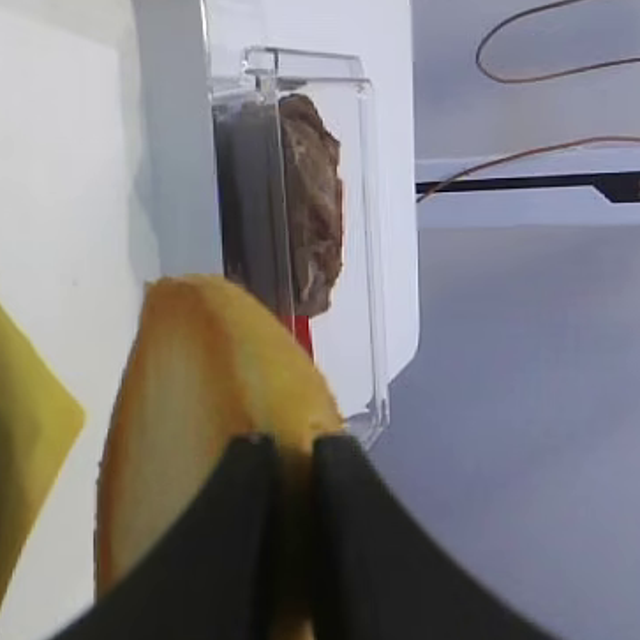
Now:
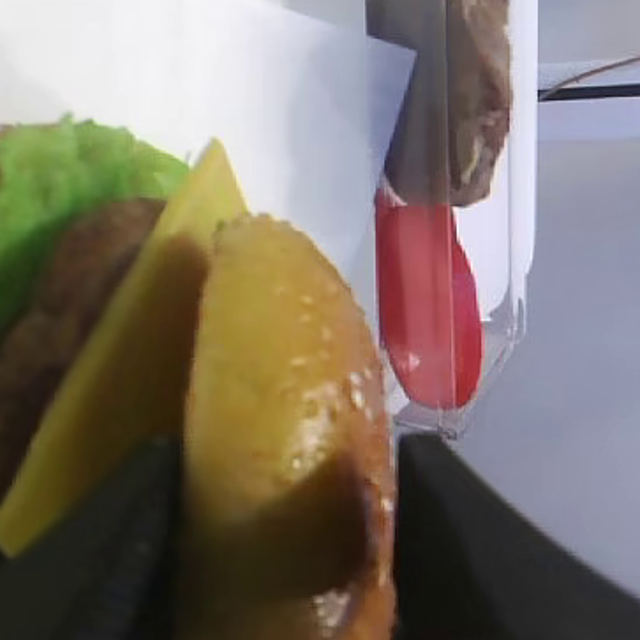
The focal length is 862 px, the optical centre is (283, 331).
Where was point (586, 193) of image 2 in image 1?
[488, 273]
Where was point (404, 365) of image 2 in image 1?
hidden
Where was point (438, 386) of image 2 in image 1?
hidden
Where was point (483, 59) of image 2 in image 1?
[312, 198]
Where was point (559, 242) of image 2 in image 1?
[466, 319]
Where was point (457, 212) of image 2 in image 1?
[310, 322]
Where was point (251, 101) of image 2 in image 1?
[109, 234]
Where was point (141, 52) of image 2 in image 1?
out of view
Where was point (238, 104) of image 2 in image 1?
[96, 238]
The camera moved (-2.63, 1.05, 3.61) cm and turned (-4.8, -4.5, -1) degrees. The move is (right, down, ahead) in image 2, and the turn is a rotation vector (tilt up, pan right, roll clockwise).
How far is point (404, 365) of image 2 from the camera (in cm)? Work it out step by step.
In image 1: hidden, so can't triangulate
Estimated depth ≈ 32.8 cm
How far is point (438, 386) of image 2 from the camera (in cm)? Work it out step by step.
In image 1: hidden, so can't triangulate
Estimated depth ≈ 32.5 cm
